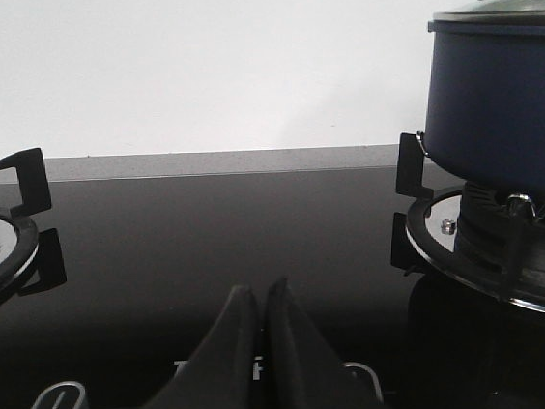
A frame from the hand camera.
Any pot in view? Yes
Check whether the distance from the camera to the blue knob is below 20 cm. Not in view
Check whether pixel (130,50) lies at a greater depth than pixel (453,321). Yes
